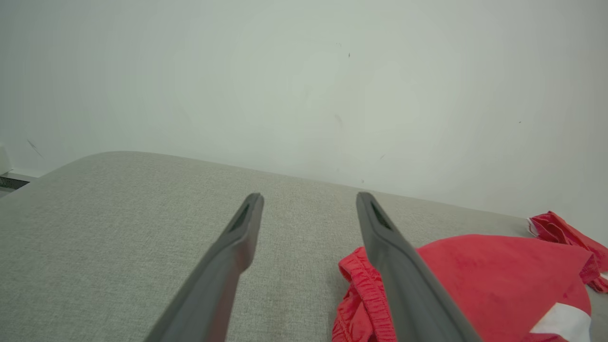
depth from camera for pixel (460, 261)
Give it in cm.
Somewhere near 20 cm.
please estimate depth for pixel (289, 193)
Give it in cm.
Estimated at 35 cm.
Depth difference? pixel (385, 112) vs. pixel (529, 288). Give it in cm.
Depth difference is 41 cm.
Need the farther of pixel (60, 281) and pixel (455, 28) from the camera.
Pixel (455, 28), I'd say.
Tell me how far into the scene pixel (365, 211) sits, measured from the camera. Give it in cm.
Roughly 9 cm.
